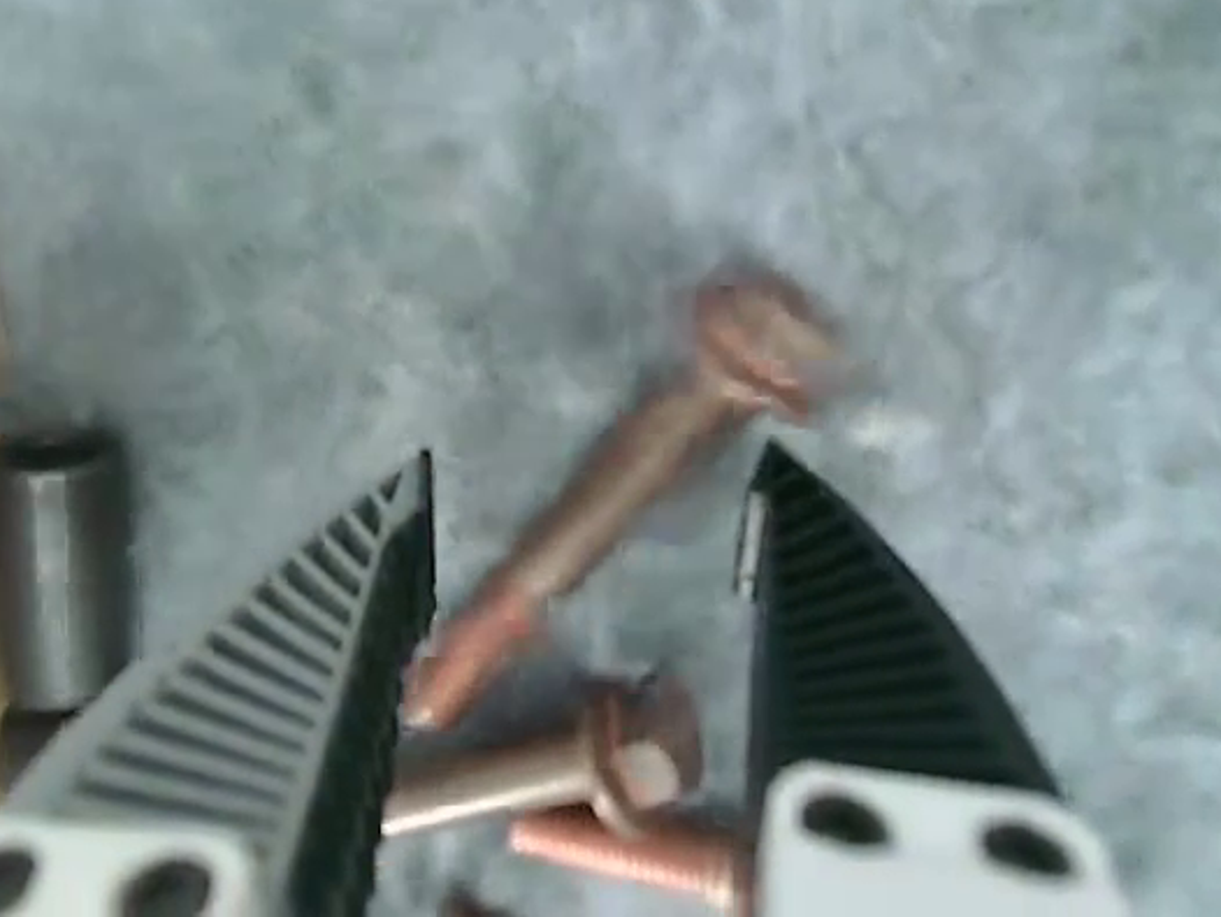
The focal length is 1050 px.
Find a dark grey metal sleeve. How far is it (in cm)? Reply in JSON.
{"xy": [61, 523], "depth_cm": 13.8}
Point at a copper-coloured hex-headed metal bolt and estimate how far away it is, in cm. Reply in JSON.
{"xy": [767, 358], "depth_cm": 11.9}
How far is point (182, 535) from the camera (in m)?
0.148
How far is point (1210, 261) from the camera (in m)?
0.107
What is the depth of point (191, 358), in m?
0.141
